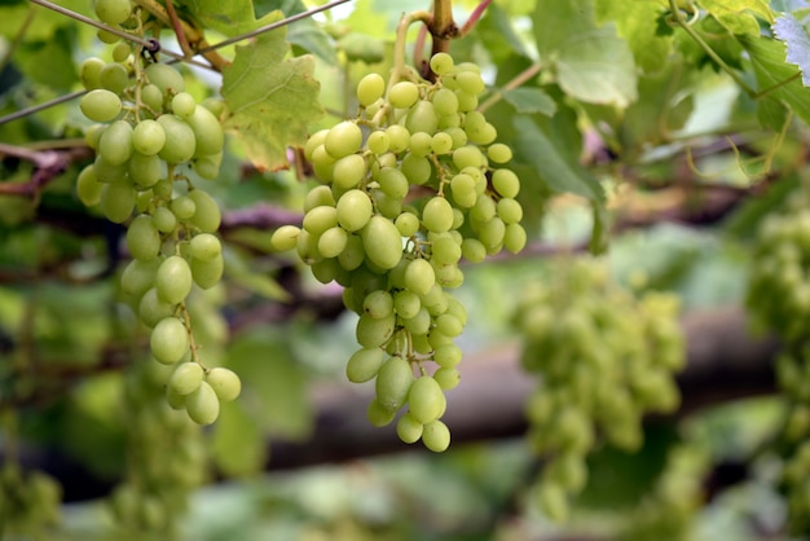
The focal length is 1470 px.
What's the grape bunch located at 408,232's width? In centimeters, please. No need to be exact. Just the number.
11
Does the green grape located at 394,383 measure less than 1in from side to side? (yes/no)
yes
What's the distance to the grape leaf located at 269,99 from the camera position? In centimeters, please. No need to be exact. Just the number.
73
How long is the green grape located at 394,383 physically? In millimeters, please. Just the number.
24
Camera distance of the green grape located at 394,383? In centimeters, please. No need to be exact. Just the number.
64
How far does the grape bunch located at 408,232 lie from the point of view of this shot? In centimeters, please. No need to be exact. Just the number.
65
